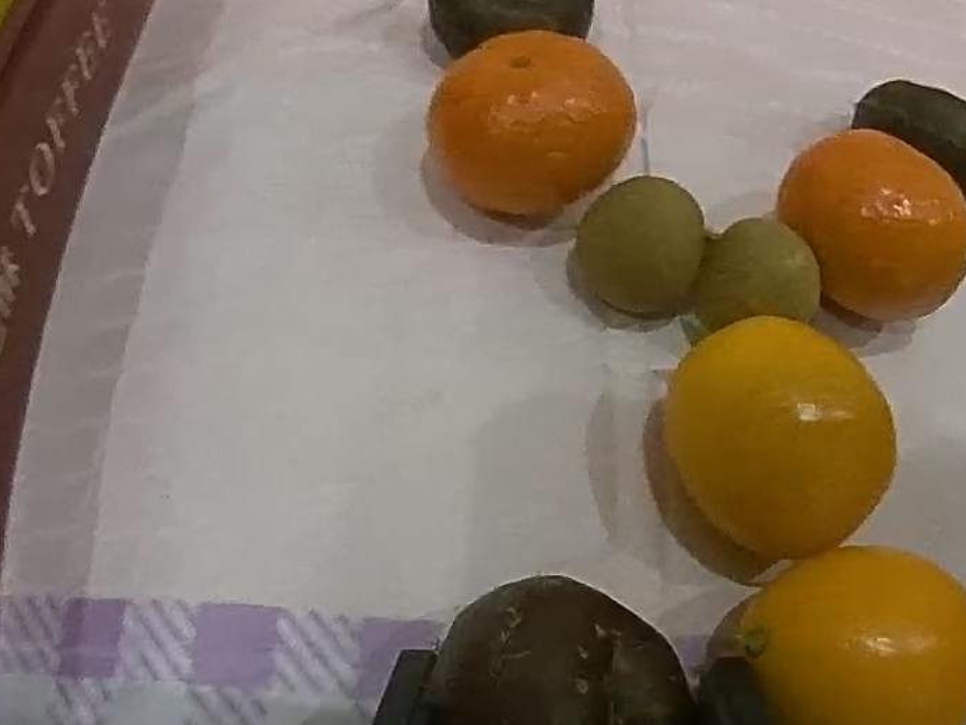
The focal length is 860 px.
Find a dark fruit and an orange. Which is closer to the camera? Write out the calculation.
Dark fruit: pixel (562, 704), depth ≈ 10.2 cm
Orange: pixel (772, 420), depth ≈ 12.5 cm
Comparison: 10.2 < 12.5
Answer: dark fruit
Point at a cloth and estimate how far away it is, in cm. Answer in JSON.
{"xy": [322, 400], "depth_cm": 14.2}
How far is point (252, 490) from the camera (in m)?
0.133
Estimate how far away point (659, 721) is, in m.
0.105
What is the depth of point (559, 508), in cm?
14.4
